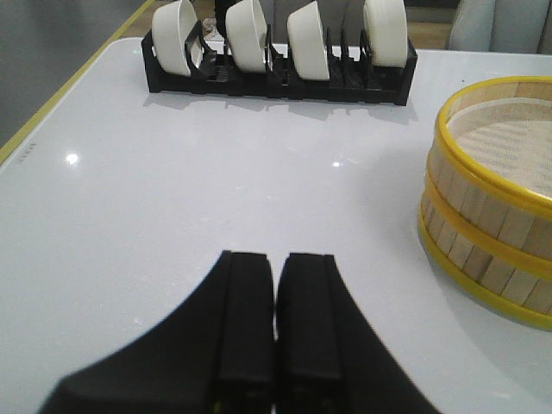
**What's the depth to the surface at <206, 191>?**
Depth: 489 mm.

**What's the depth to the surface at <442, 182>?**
Depth: 377 mm.

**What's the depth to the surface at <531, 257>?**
Depth: 327 mm.

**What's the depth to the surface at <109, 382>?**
Depth: 63 mm.

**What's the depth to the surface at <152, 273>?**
Depth: 397 mm.

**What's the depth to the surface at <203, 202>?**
Depth: 476 mm.

